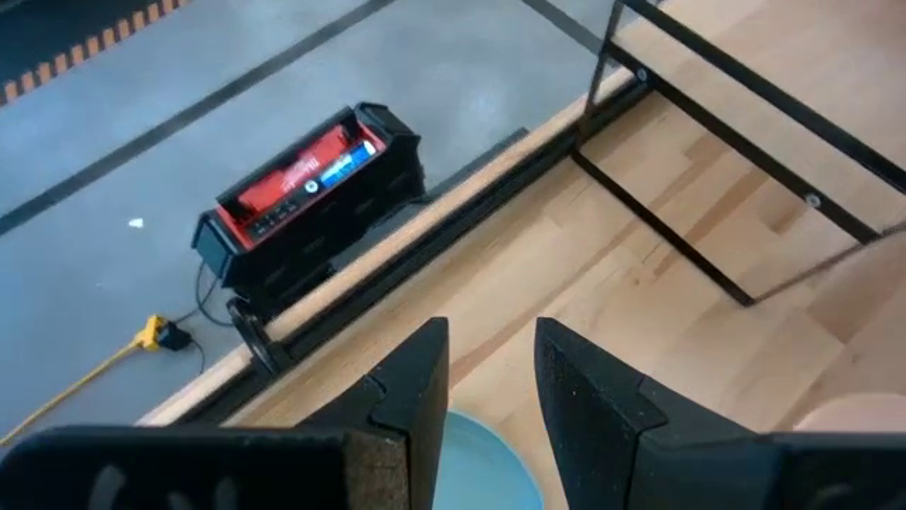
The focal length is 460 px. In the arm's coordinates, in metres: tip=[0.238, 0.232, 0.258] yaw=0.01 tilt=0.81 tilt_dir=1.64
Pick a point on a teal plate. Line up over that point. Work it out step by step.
Teal plate: at (486, 480)
Where the gripper would land: (493, 438)
Offset right in the image ≈ -0.005 m
Offset up in the image ≈ -0.027 m
Image right, in the arm's axes = (cos(yaw), sin(yaw)) = (cos(0.01), sin(0.01)) = (1.000, 0.010)
Image up, in the arm's axes = (-sin(yaw), cos(yaw)) = (-0.010, 1.000)
Move = offset right × image right + offset up × image up = -0.005 × (1.000, 0.010) + (-0.027) × (-0.010, 1.000) = (-0.005, -0.027) m
Target = tip + move = (0.238, 0.232) + (-0.005, -0.027) = (0.233, 0.205) m
Distance to move = √((-0.005)² + (-0.027)²) = 0.027 m
Lined up before the move (within 0.02 m)? 0.027 ≥ 0.02, so no
